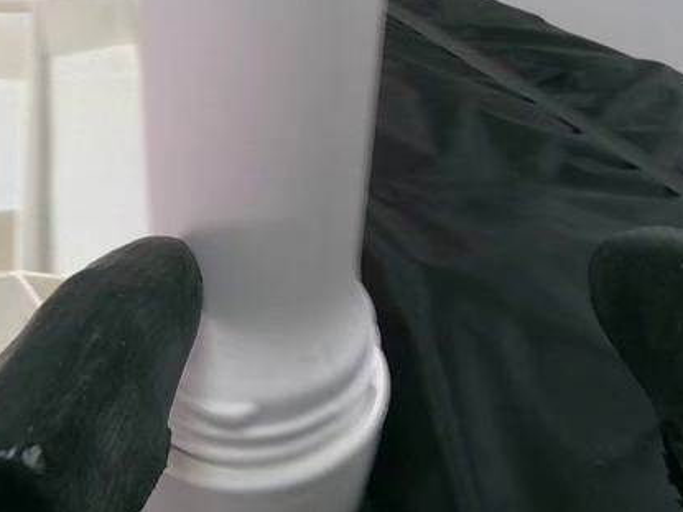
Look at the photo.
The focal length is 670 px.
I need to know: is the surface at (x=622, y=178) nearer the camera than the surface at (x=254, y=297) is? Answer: no
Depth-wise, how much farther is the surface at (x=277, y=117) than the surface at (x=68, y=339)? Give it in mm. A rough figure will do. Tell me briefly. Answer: The surface at (x=277, y=117) sits 27mm further back.
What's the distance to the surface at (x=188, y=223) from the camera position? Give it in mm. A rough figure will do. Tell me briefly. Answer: Depth: 104mm.
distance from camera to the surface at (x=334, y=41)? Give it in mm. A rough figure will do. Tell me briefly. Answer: The surface at (x=334, y=41) sits about 93mm away.
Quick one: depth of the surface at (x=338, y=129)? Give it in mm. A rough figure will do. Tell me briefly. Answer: About 101mm from the camera.
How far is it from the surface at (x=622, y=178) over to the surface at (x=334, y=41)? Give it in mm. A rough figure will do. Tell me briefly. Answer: Looks like 278mm.
